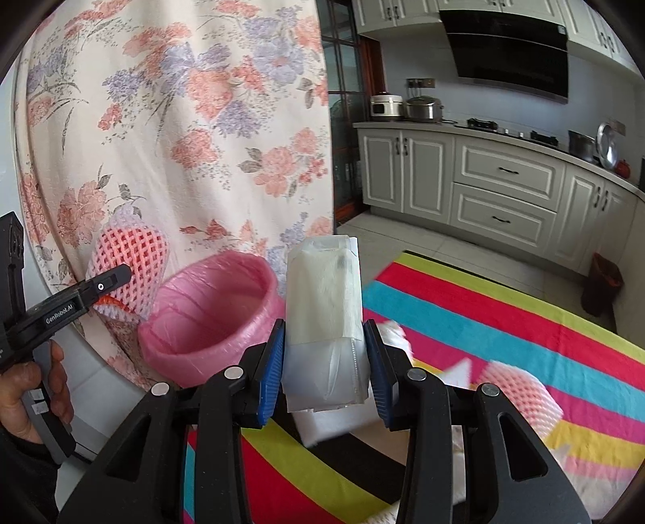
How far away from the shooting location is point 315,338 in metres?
0.105

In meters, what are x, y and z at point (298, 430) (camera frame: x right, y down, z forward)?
(-0.027, 0.180, 0.230)

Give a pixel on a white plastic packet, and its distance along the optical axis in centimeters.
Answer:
[322, 306], 11.3 centimeters

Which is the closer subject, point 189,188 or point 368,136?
point 189,188

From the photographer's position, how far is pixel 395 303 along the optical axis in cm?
39.0

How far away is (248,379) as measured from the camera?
7.8 cm

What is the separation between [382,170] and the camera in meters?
1.760

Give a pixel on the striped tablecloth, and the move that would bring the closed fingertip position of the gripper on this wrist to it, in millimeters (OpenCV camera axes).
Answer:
[463, 306], offset (226, 28, 228)

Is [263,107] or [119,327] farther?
[263,107]

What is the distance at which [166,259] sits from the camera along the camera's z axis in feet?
0.766

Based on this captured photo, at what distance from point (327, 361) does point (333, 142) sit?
2.098 m

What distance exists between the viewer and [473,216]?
1.420 metres

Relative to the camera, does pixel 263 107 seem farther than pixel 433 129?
No

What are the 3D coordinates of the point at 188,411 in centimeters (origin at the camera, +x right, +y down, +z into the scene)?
(-4.5, 4.8, 6.3)

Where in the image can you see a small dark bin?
[602, 286]

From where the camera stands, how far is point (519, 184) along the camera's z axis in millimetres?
1084

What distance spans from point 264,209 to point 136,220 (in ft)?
1.078

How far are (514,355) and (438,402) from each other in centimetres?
31.9

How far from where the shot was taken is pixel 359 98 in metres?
1.851

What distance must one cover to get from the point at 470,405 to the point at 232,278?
45.3 centimetres
